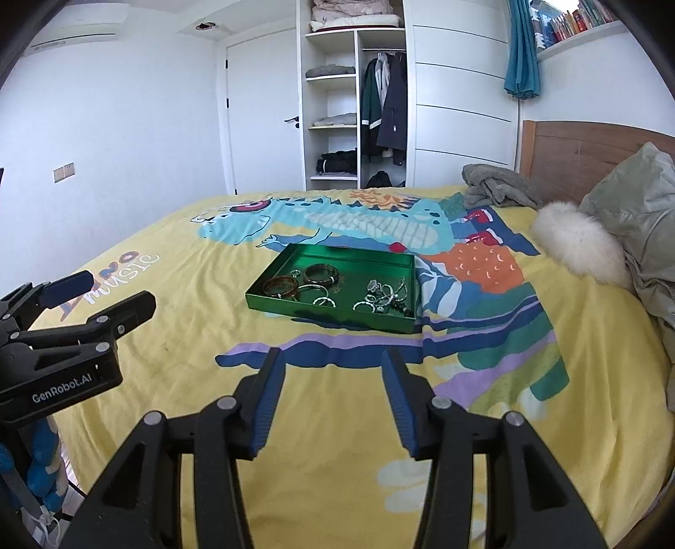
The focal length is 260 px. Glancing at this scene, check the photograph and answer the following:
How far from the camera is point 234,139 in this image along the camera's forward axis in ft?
7.317

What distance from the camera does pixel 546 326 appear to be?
0.293 metres

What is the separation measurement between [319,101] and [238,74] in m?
1.075

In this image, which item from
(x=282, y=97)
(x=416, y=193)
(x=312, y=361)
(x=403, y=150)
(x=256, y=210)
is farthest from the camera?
(x=282, y=97)

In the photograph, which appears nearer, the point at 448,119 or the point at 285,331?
the point at 285,331

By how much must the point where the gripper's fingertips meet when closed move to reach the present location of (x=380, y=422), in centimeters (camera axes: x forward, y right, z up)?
(14.6, 5.5, -12.9)

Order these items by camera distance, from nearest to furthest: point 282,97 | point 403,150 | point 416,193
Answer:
1. point 416,193
2. point 403,150
3. point 282,97

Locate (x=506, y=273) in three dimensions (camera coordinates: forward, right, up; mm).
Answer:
(447, 355, 23)

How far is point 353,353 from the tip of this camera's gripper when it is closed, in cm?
26.0

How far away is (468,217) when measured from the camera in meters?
0.785

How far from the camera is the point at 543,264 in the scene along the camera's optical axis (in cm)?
39.6

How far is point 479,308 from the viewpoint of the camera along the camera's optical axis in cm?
41.7

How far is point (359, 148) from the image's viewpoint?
5.140ft

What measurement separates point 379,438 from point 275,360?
223mm

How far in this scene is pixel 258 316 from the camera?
1.481ft

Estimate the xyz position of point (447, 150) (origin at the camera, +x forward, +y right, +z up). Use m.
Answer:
(1.357, 0.714, 0.836)

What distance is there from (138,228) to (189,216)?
3.264 feet

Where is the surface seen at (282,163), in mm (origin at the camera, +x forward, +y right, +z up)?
(2260, -498, 1161)

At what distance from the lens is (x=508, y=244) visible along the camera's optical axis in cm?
51.5

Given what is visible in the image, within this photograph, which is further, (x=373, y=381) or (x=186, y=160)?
(x=186, y=160)

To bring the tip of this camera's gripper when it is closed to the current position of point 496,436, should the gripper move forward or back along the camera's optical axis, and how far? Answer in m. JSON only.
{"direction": "back", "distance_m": 0.069}

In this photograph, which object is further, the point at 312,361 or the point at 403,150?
the point at 403,150

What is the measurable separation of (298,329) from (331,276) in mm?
152

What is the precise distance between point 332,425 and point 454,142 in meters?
1.657

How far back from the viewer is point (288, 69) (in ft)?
5.671

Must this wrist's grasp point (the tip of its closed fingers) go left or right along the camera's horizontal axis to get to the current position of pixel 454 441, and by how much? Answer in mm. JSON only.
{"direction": "right", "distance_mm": 33}

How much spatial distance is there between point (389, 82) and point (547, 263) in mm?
1551
